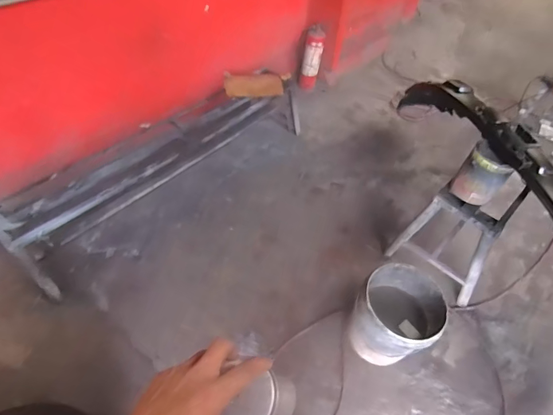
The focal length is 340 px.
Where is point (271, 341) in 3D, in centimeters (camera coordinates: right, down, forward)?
(-2.1, 60.1, 154.1)

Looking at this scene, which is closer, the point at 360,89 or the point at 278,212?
the point at 278,212

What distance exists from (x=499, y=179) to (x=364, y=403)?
96.0 cm

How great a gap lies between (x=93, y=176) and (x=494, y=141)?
1.639 m

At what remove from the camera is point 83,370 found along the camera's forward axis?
1.416m

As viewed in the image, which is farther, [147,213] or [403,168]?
[403,168]

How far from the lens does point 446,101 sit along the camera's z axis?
172.0cm

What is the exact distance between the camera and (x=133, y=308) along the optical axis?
153.6 centimetres

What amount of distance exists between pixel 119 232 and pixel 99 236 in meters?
0.088

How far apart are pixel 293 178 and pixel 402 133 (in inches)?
34.40

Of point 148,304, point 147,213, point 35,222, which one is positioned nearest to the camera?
point 35,222

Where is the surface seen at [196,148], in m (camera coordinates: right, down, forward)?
(-0.422, -0.312, 1.815)

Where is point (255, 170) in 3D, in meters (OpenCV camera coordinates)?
(-0.137, -0.246, 2.268)

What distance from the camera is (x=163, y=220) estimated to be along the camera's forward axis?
5.877ft

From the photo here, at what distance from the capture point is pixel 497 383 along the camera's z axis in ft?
4.511

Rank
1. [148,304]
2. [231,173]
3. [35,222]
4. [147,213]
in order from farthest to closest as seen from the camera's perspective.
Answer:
[231,173], [147,213], [148,304], [35,222]

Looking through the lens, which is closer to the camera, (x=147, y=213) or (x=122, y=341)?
(x=122, y=341)

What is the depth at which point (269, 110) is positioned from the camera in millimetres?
2149

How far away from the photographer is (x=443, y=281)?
159.0 cm

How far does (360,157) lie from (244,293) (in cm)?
121.3

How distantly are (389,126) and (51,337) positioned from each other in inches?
89.64

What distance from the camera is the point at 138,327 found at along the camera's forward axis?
1.505 meters

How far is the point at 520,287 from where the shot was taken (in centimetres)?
162.4
